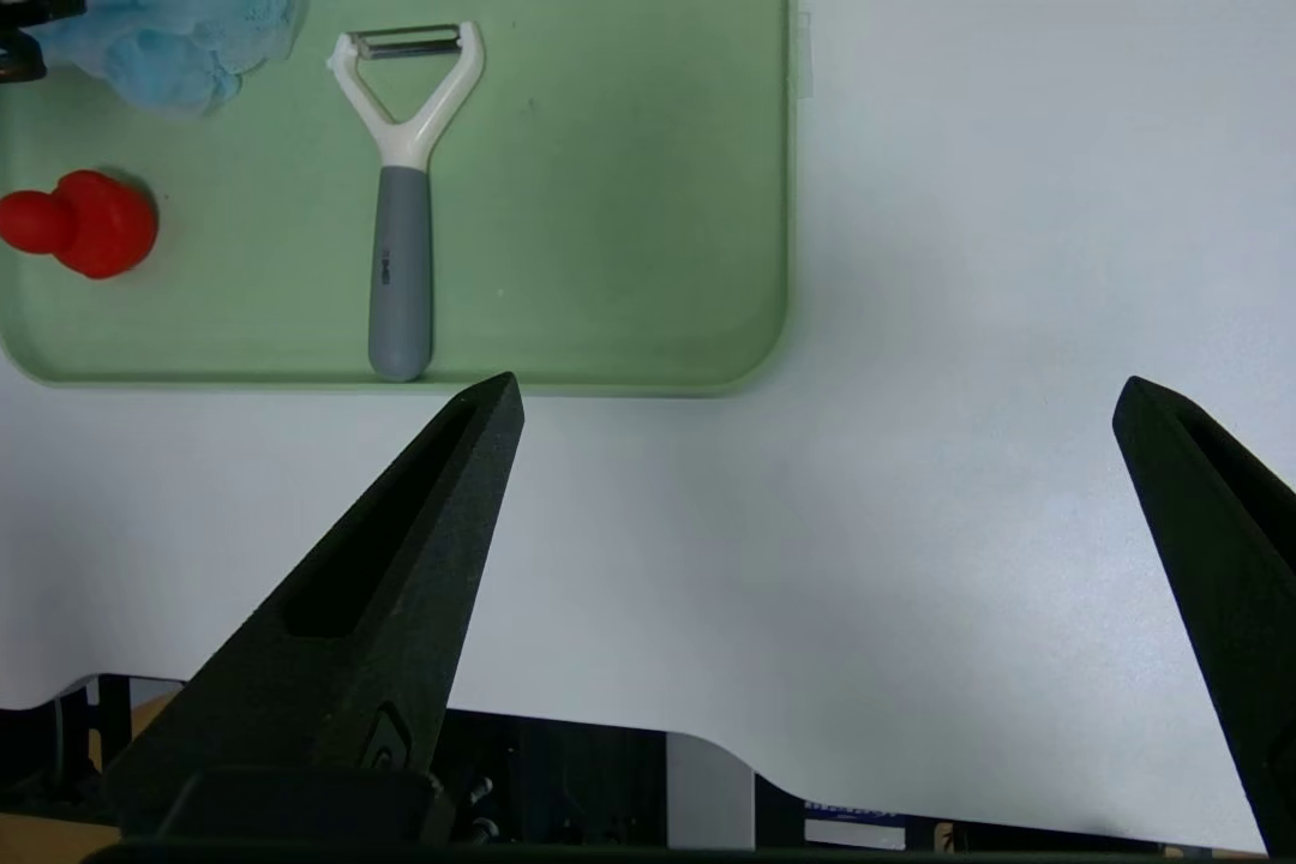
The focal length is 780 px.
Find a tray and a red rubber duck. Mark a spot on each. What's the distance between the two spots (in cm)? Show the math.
Tray: at (611, 160), depth ≈ 30.6 cm
Red rubber duck: at (83, 223), depth ≈ 33.1 cm
Gap in the image plane ≈ 23.2 cm
Depth gap = 33.1 − 30.6 = 2.5 cm
Total distance = √(gap in the image plane² + depth gap²) = √(23.2² + 2.5²) = 23.3 cm
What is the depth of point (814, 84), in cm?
28.8
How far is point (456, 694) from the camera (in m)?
0.345
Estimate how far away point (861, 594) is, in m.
0.302
